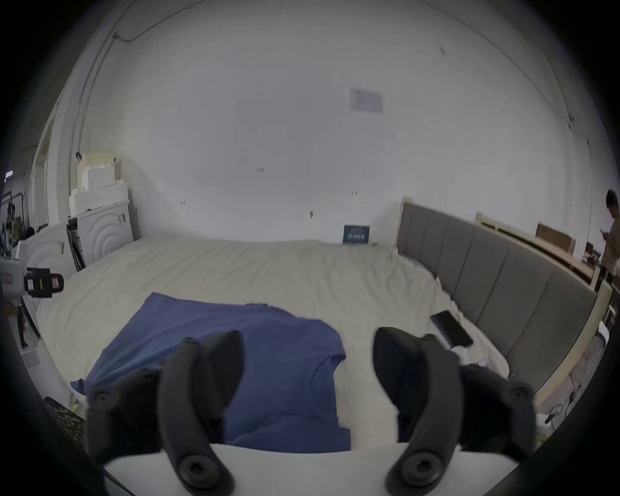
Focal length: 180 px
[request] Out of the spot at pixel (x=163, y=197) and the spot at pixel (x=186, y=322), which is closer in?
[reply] spot at pixel (x=186, y=322)
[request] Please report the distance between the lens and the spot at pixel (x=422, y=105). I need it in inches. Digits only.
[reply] 34.6
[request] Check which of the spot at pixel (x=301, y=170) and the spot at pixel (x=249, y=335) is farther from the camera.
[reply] spot at pixel (x=301, y=170)
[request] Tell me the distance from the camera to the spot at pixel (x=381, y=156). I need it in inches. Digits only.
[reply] 41.1
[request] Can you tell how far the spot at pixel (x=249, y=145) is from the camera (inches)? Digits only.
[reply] 40.6
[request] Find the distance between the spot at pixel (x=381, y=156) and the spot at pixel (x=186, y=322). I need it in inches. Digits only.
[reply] 51.8
